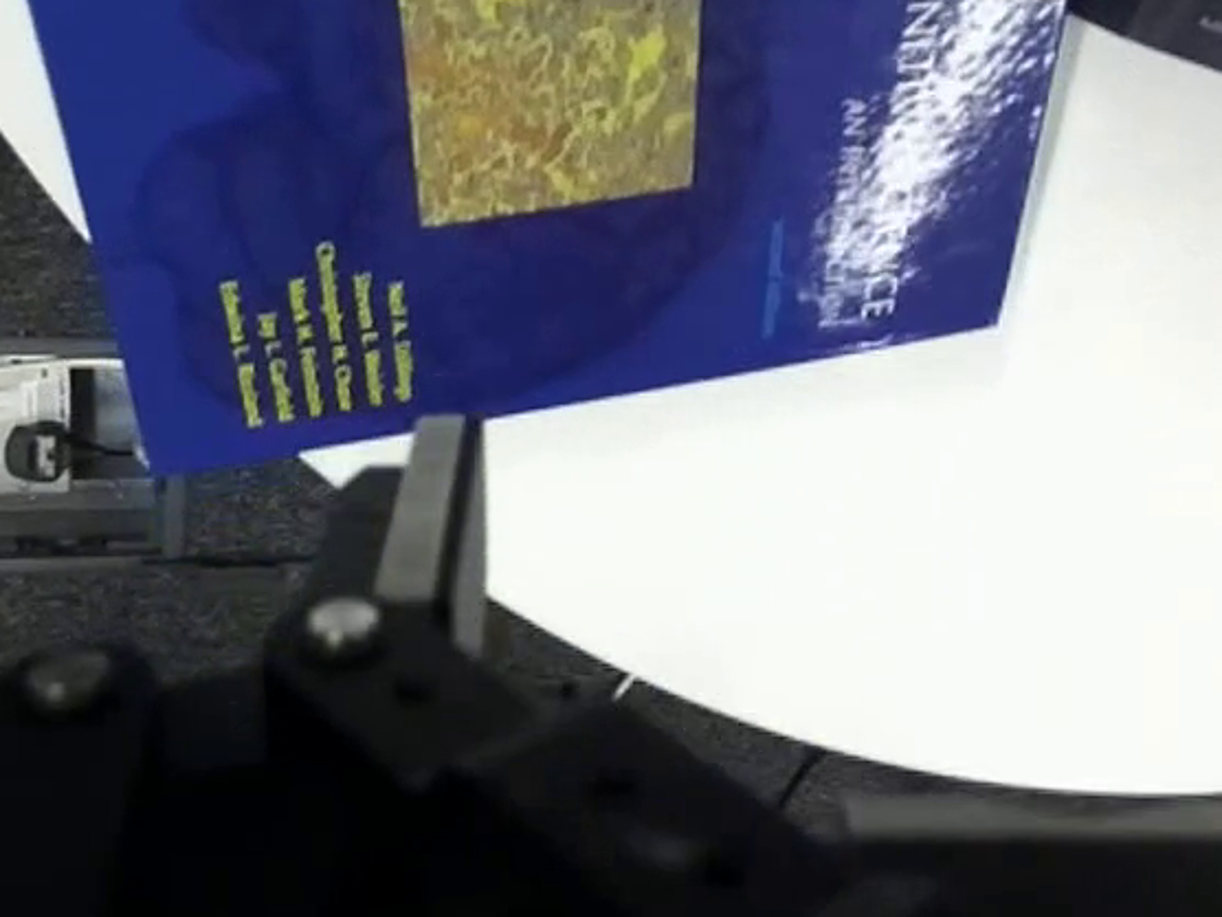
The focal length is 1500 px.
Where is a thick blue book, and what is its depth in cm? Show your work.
Location: (552, 31)
Opposite edges: (66, 133), (1057, 46)
Size in pixels = √((1057 - 66)² + (133 - 46)²) = 995 px
True size ≈ 25.4 cm
Distance = focal length × true size / size in pixels = 1500 × 25.4 / 995 = 38.3 cm
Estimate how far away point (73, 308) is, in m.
1.169
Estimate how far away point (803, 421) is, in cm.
50.5
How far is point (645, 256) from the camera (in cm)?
41.1
